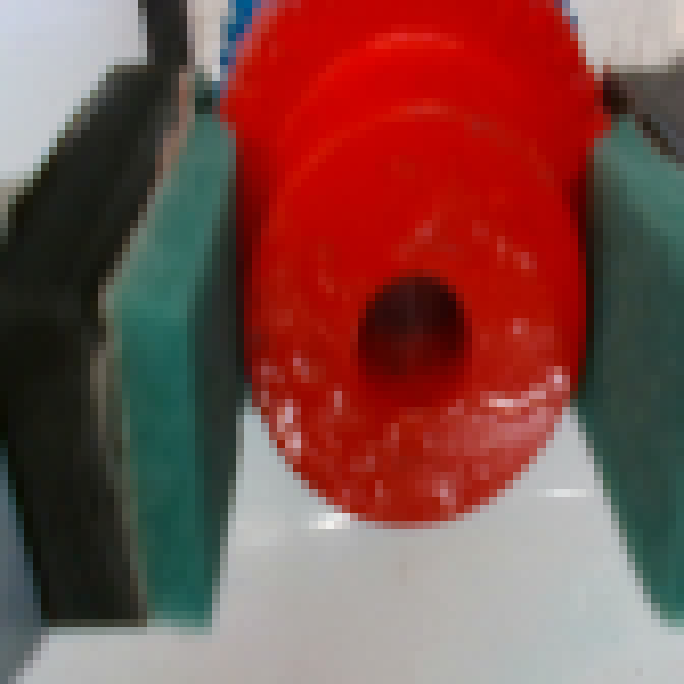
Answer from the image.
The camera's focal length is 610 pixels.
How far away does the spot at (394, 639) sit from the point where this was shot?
414 mm

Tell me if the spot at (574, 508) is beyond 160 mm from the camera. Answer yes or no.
Yes

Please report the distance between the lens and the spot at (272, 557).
402 mm

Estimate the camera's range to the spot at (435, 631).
413 mm

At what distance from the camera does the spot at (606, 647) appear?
413 mm

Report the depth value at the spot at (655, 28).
329 mm

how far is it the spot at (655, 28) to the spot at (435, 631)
431 mm

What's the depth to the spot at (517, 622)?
411 mm

